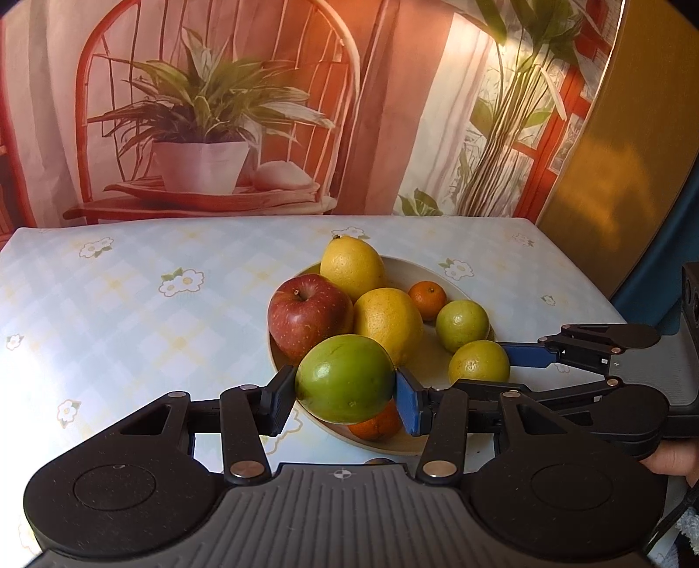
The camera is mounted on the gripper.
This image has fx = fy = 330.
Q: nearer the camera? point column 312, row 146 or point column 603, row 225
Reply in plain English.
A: It's point column 312, row 146.
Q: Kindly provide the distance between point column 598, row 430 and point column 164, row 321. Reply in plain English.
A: I'd say 12.2 in.
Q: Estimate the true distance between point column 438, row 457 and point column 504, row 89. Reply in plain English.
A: Straight line: 22.9 in.
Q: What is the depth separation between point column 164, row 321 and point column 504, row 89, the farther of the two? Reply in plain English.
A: It's 6.7 in farther away.
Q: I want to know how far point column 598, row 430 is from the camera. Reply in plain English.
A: Looks like 4.3 in.
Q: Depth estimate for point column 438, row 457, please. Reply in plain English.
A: Roughly 2.5 in.
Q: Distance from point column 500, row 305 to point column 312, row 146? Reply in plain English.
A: Around 13.0 in, point to point.
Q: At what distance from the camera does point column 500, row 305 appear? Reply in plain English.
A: Roughly 13.7 in.
